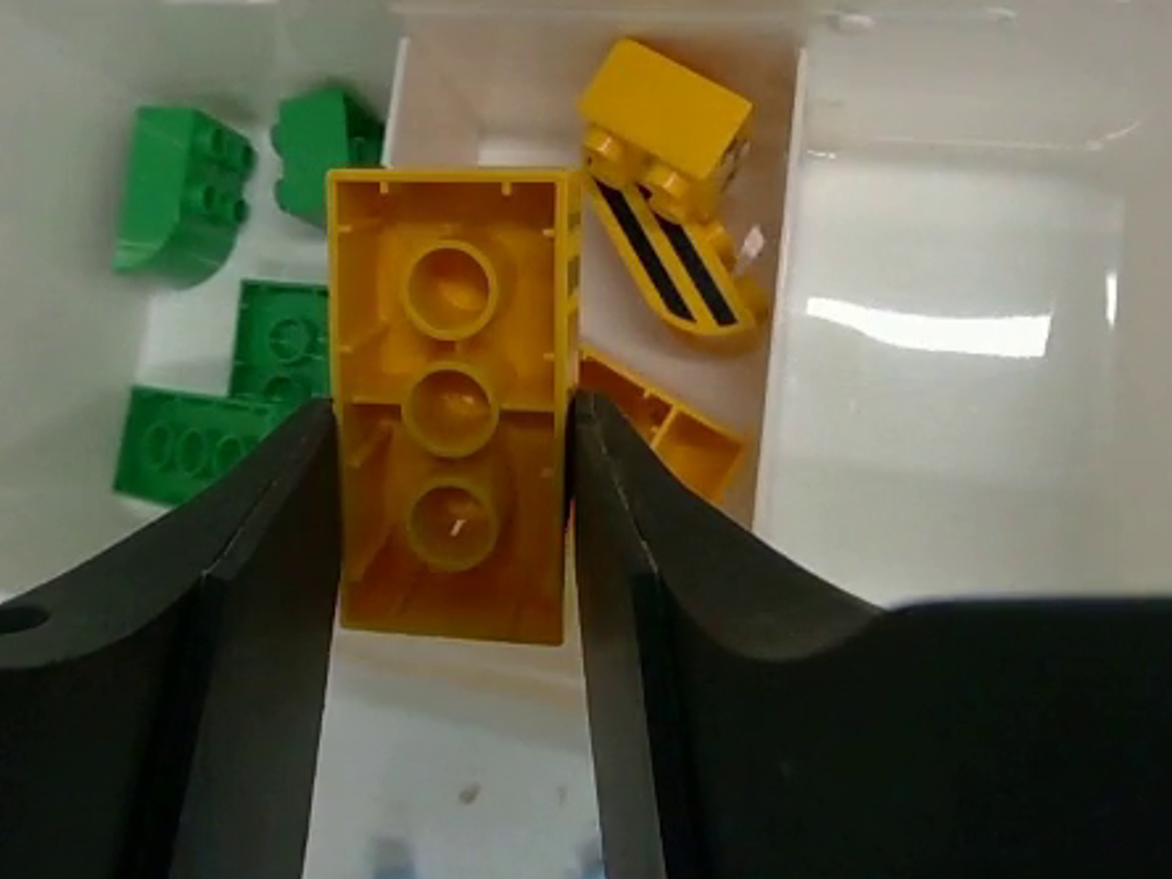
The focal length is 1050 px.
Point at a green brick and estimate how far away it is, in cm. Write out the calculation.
Location: (188, 164)
Edge pixels: (174, 280), (199, 111)
Size in the image = √((199 - 174)² + (280 - 111)²) = 171 px
Actual size ≈ 4.9 cm
Depth = focal length × actual size / size in the image = 1050 × 4.9 / 171 = 30.1 cm
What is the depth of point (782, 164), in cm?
22.8
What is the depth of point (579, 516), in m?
0.125
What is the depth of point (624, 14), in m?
0.206
